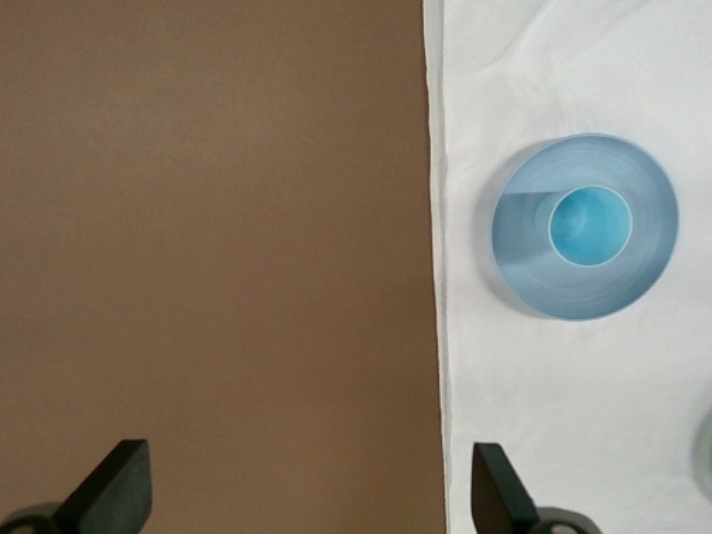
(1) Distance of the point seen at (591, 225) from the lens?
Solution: 23 in.
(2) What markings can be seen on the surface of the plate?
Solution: Faint concentric rings
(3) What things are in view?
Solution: A cup, a blue plate, a white cloth, a brown surface, two black gripper fingers and part of a pale rounded object.
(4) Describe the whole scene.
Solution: A light blue cup sits on a blue plate, on a white cloth that covers the right side of a brown surface. The two dark gripper fingers show at the bottom, and a pale grey-green rounded object is cut off at the right edge.
